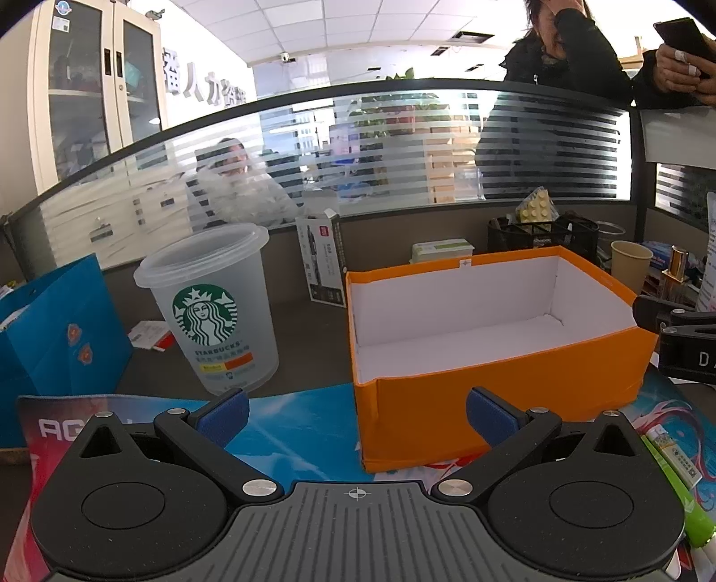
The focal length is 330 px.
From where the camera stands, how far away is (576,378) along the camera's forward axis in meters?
0.223

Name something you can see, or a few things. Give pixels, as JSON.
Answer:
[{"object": "striped frosted-glass partition", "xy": [403, 147]}, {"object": "glass-door cabinet", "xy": [93, 85]}]

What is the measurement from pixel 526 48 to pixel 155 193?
0.975 m

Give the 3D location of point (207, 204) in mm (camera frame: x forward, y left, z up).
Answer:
(518, 264, 181)

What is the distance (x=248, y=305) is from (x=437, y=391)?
0.728 feet

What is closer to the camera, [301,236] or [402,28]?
[301,236]

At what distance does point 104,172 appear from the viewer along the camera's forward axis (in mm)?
463

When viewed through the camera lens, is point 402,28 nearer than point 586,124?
No

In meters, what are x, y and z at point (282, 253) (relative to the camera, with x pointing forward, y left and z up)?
(0.554, 0.131, 0.095)

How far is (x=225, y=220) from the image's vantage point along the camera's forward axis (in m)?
0.533

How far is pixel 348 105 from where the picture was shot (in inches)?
18.03

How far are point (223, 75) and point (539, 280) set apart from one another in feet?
12.623

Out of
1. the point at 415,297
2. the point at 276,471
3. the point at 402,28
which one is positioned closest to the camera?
the point at 276,471

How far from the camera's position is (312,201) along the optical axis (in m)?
0.500

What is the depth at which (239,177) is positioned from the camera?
50.1cm

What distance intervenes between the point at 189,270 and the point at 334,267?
0.252 meters

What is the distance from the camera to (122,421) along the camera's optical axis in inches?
11.78

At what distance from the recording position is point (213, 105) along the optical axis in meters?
2.548
